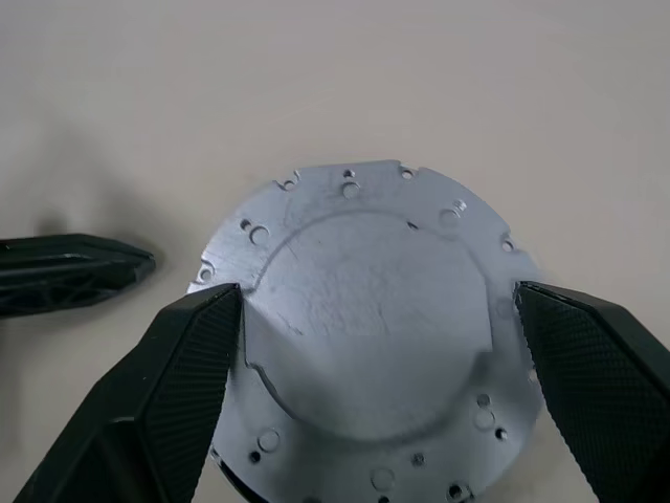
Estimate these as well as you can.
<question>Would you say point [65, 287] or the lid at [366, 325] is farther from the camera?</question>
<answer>point [65, 287]</answer>
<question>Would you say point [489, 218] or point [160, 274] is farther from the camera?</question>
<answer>point [160, 274]</answer>
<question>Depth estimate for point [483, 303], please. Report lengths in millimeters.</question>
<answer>about 96 millimetres</answer>
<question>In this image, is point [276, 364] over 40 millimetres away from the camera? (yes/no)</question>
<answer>yes</answer>
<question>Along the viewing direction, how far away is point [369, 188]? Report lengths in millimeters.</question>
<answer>about 106 millimetres</answer>
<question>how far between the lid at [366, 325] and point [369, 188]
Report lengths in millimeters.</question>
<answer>about 35 millimetres</answer>
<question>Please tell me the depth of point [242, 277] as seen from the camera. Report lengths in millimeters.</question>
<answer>about 102 millimetres</answer>
